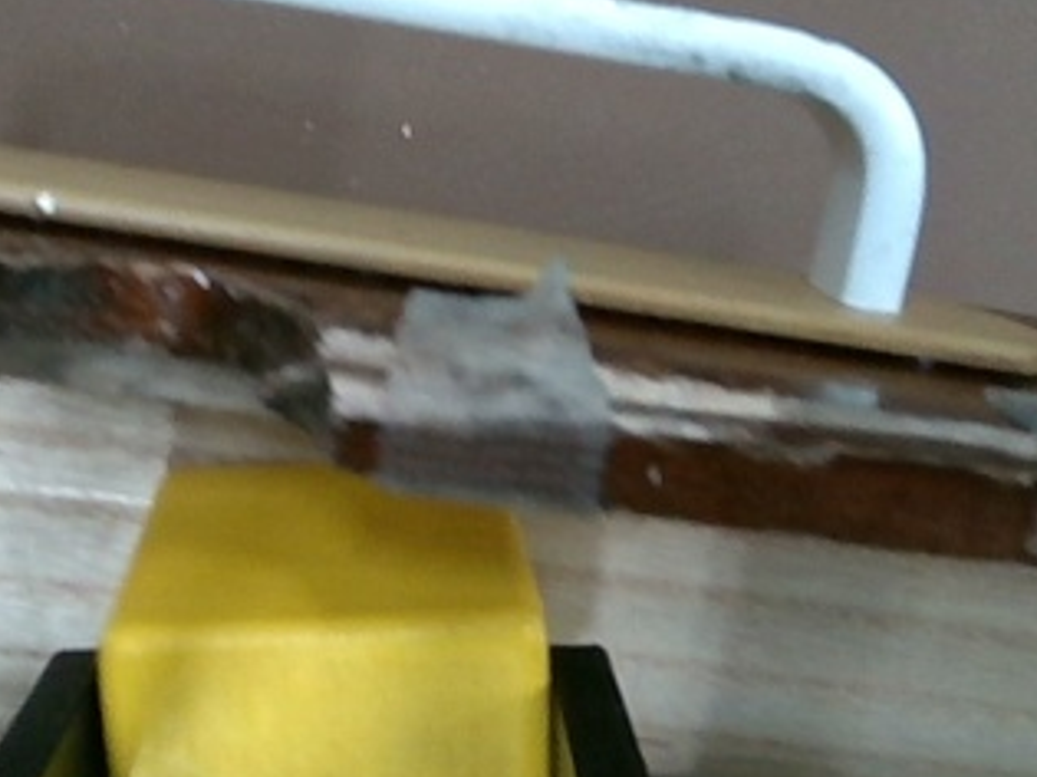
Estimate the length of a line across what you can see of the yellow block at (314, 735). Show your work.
Real size ≈ 4.9 cm
Opposite edges: (105, 746), (553, 724)
Apparent size = sqrt((553 - 105)^2 + (746 - 724)^2) = 449 px
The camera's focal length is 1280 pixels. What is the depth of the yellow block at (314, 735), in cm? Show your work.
Depth = focal length * real size / apparent size = 1280 * 4.9 / 449 = 14.0 cm
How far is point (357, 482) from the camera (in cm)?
17.2
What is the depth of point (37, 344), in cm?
12.1
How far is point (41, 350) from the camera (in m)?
0.122
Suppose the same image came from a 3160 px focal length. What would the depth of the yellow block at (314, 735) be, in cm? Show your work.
Depth = focal length * real size / apparent size = 3160 * 4.9 / 449 = 34.5 cm
